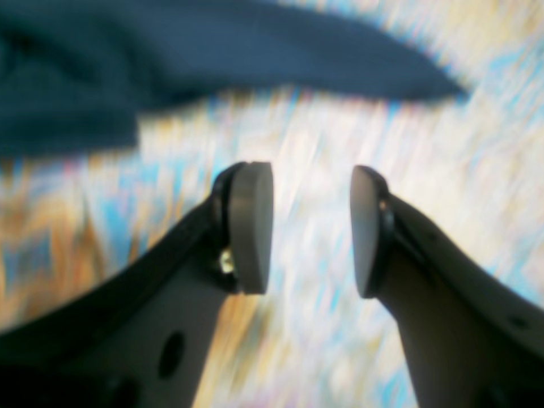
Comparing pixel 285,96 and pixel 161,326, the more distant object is pixel 285,96.
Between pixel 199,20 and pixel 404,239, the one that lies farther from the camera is pixel 199,20.
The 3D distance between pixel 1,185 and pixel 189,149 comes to 4.7 inches.
